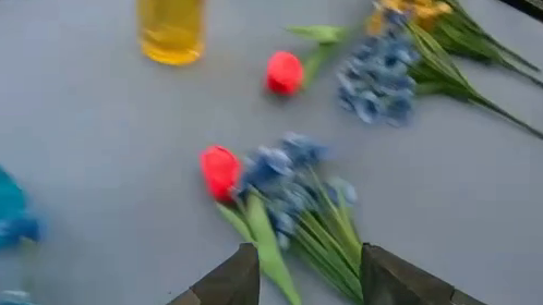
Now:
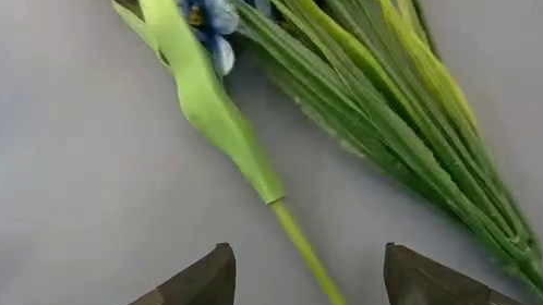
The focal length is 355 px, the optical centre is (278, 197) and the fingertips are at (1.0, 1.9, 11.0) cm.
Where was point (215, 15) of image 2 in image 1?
[279, 225]
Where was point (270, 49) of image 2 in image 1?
[303, 242]
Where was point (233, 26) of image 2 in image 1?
[286, 230]
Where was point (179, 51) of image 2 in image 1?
[266, 240]
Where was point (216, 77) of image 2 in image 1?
[279, 249]
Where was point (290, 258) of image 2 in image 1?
out of view
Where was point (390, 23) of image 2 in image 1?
[342, 228]
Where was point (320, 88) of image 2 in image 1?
[319, 259]
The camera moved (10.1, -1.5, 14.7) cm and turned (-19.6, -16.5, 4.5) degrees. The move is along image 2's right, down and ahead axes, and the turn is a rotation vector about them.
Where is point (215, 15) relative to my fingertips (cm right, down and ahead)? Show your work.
Match in image 1: (279, 225)
Lens distortion: small
Corrected for the turn = (279, 225) rotated by (19.6, 16.5, -4.5) degrees = (384, 94)
Disparity in x = 384 − 215 = 169 px
Pixels from centre = 384 − 278 = 106 px
Depth = (focal length × move right − pixels from centre × move ahead) ÷ disparity = (355 × 10.1 − 106 × 14.7) ÷ 169 = (3585.5 − 1558.2) ÷ 169 = 2027.3 ÷ 169 = 12.0 cm
Right of the camera = (x − centre x) × depth ÷ focal length = (215 − 278) × 12.0 ÷ 355 = -2.1 cm
Down from the camera = (y − centre y) × depth ÷ focal length = (15 − 197) × 12.0 ÷ 355 = -6.2 cm
From the fingertips = (right, down, depth) − fingertips = (-2.1, -6.2, 12.0) − (1.0, 1.9, 11.0) = (-3.1, -8.1, 1.0) cm
Between the fingers? no
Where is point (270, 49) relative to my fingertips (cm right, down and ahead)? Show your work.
Match in image 1: (303, 242)
Lens distortion: small
Corrected for the turn = (303, 242) rotated by (19.6, 16.5, -4.5) degrees = (412, 111)
Disparity in x = 412 − 270 = 142 px
Pixels from centre = 412 − 278 = 134 px
Depth = (focal length × move right − pixels from centre × move ahead) ÷ disparity = (355 × 10.1 − 134 × 14.7) ÷ 142 = (3585.5 − 1969.8) ÷ 142 = 1615.7 ÷ 142 = 11.4 cm
Right of the camera = (x − centre x) × depth ÷ focal length = (270 − 278) × 11.4 ÷ 355 = -0.3 cm
Down from the camera = (y − centre y) × depth ÷ focal length = (49 − 197) × 11.4 ÷ 355 = -4.8 cm
From the fingertips = (right, down, depth) − fingertips = (-0.3, -4.8, 11.4) − (1.0, 1.9, 11.0) = (-1.3, -6.7, 0.4) cm
Between the fingers? no
